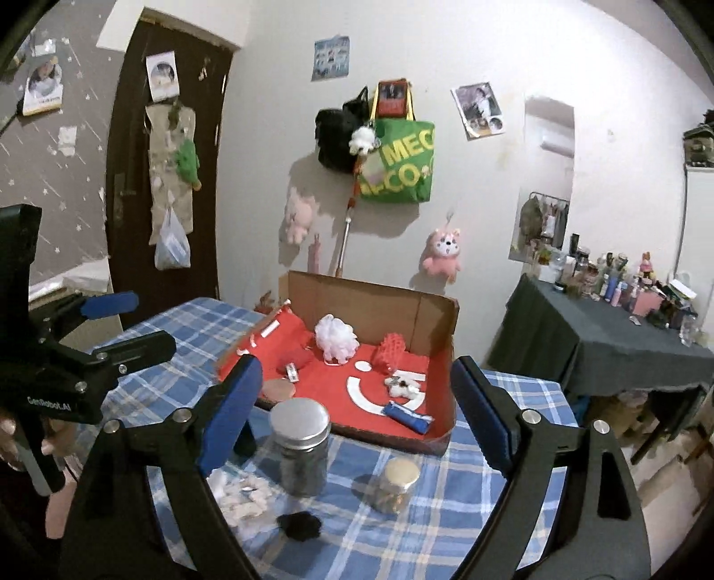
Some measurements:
[request] Measure the width of the white fluffy plush located at [335, 339] from the image. Use inches.
[reply] 2.8
[request] Checking: how far is the blue plaid cloth from my camera right now? Use inches.
[reply] 15.7
